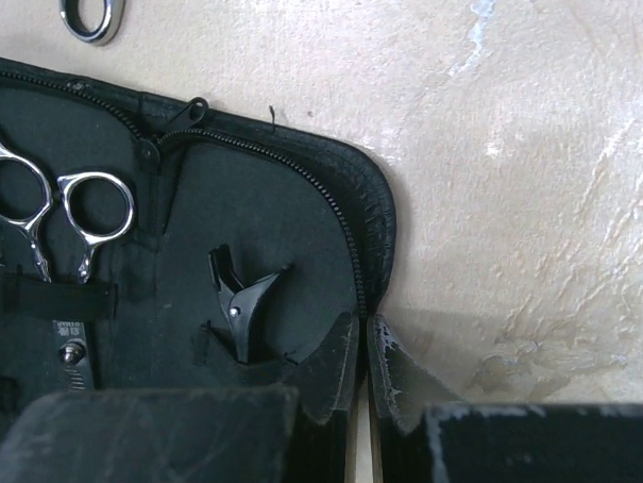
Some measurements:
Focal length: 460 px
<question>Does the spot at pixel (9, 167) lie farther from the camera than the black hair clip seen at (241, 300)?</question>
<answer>Yes</answer>
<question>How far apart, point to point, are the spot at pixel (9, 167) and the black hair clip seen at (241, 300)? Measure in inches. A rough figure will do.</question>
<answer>That's roughly 4 inches.</answer>
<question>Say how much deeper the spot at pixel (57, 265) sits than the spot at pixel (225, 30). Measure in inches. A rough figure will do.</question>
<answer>The gap is 1 inch.</answer>
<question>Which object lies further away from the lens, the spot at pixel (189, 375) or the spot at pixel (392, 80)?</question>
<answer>Probably the spot at pixel (189, 375).</answer>
